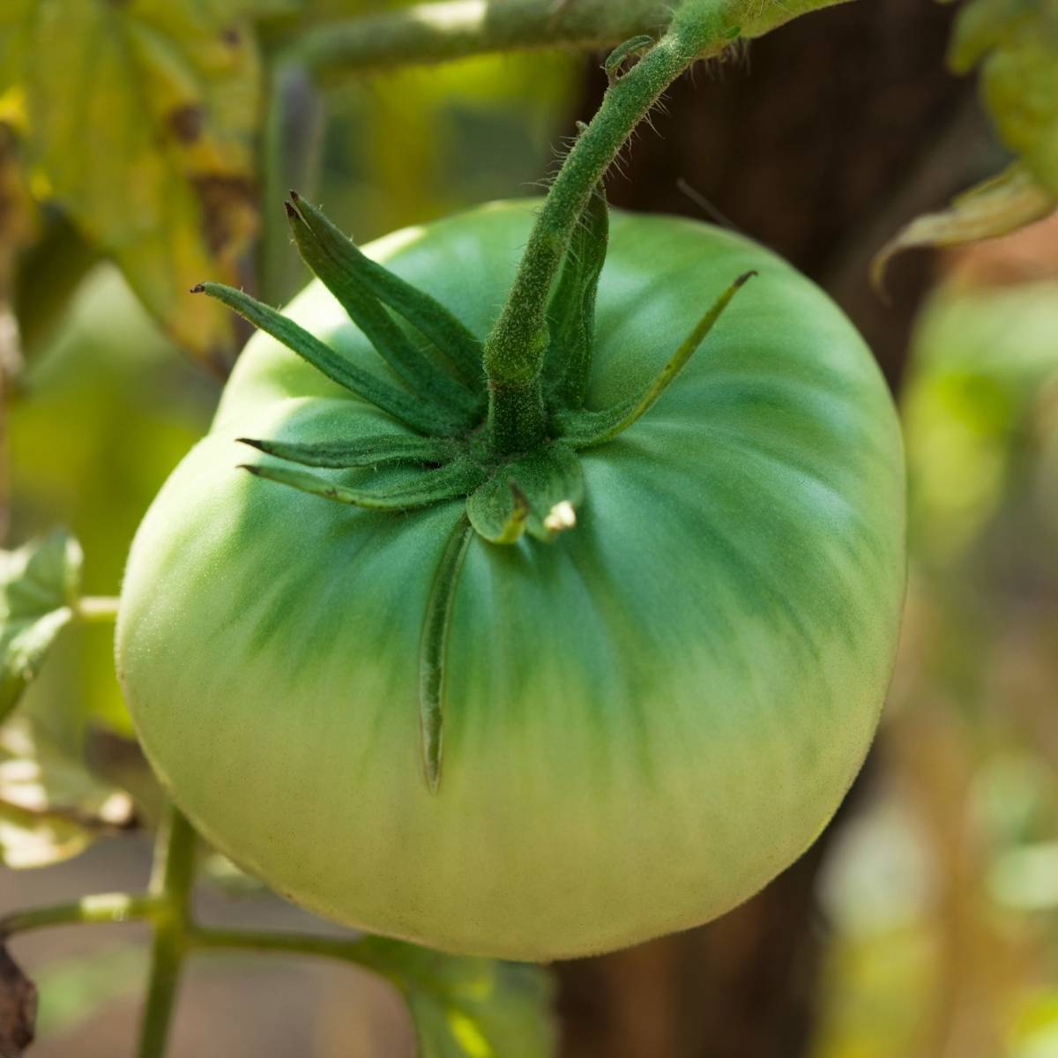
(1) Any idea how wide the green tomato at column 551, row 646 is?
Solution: 91 millimeters
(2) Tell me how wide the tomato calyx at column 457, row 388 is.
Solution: 54 millimeters
